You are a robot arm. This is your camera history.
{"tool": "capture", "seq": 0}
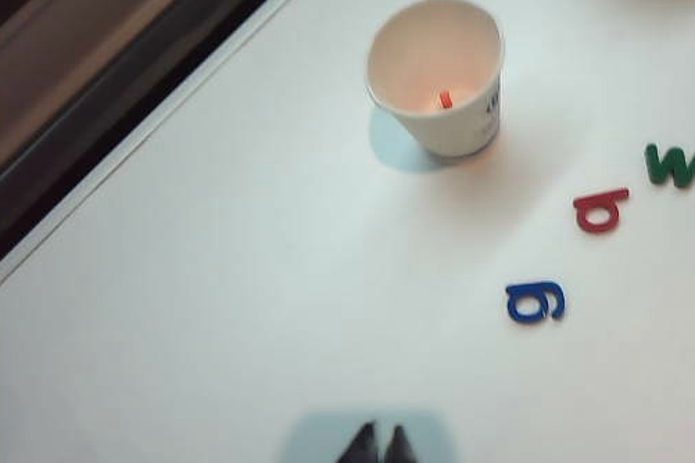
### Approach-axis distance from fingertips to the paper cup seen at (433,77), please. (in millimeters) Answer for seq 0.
roughly 303 millimeters

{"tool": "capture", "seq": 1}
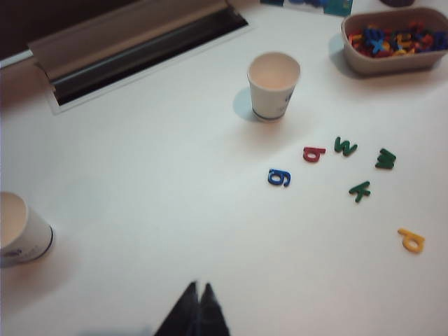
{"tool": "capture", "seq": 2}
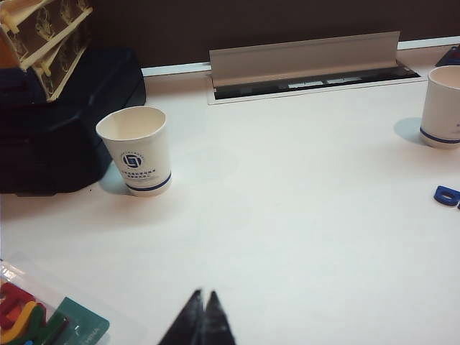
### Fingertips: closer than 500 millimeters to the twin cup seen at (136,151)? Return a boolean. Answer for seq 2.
true

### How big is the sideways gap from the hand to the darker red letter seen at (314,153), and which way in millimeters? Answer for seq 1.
132 millimeters to the right

